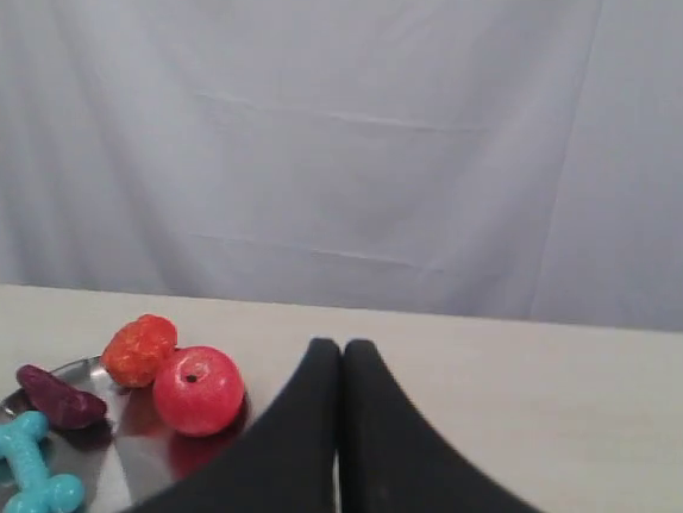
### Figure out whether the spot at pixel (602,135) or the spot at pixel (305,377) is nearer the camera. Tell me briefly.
It's the spot at pixel (305,377).

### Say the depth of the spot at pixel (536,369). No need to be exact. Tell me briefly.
Around 64 cm.

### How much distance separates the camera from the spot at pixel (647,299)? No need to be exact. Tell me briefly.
104 cm from the camera.

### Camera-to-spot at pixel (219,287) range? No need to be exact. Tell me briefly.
123 cm or so.

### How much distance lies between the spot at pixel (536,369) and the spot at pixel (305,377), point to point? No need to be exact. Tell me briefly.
Straight line: 59 cm.

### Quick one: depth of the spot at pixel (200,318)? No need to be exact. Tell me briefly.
Maybe 76 cm.

